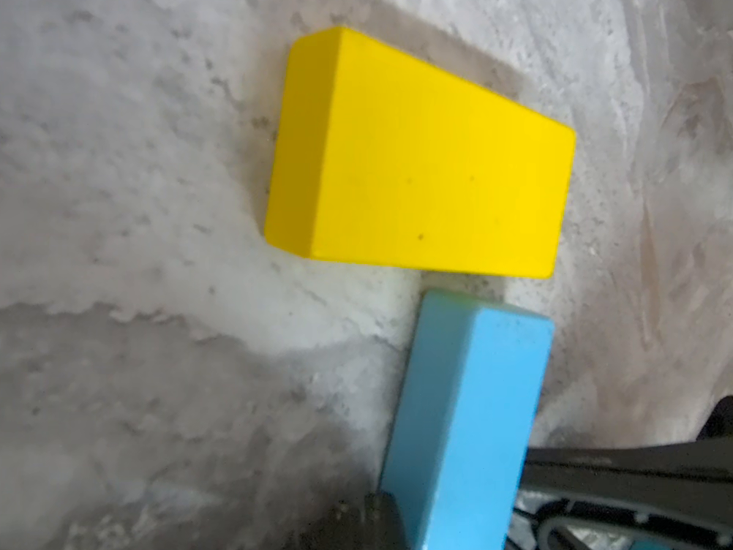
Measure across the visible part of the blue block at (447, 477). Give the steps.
True span ≈ 2.7 cm
Opposite edges: (384, 463), (516, 494)
Span in pixels = sqrt((516 - 384)^2 + (494 - 463)^2) = 136 px
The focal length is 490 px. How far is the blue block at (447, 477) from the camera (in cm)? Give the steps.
Depth = focal length * true span / span in pixels = 490 * 2.7 / 136 = 9.7 cm
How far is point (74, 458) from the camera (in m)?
0.066
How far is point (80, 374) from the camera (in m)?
0.065
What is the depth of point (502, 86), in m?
0.107
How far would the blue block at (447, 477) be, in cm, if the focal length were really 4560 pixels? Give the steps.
Depth = focal length * true span / span in pixels = 4560 * 2.7 / 136 = 90.5 cm
